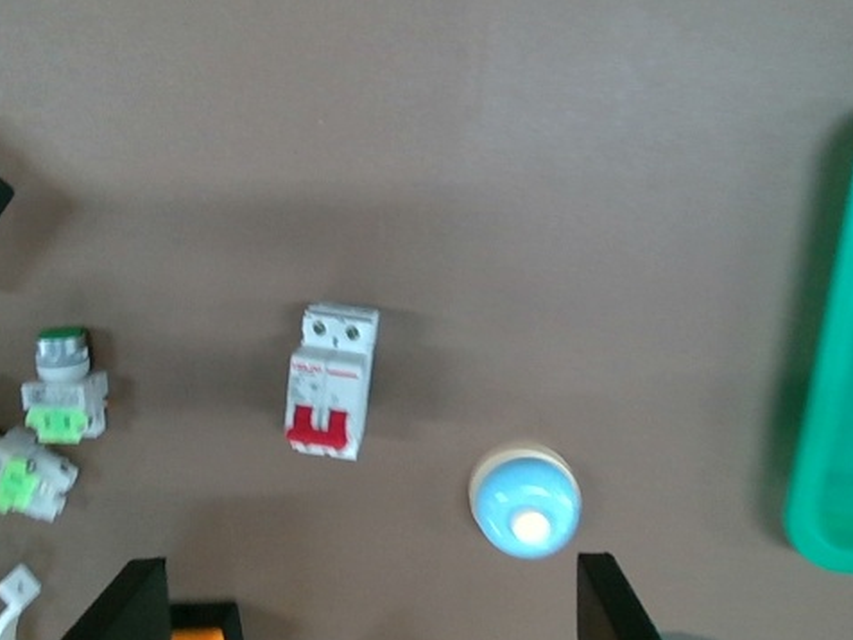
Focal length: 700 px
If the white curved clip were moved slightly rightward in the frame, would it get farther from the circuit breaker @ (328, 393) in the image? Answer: no
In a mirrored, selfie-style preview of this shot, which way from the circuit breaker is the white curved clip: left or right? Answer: right
